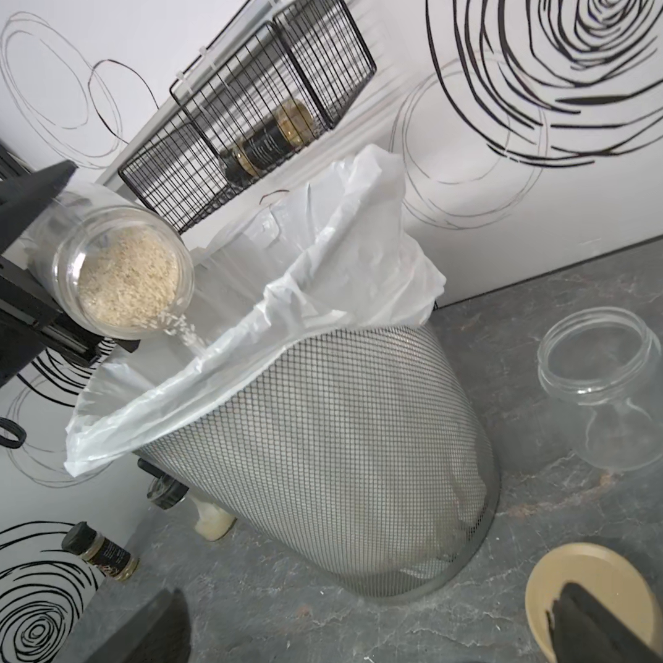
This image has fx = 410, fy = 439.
Q: To put the open jar at (x=125, y=269) dead centre, is aiming the camera a bit more to the right the correct fix?
A) no
B) yes
A: A
Q: Should the camera swing left or right to bring the open jar at (x=125, y=269) toward the centre of the view?
A) right
B) left
A: B
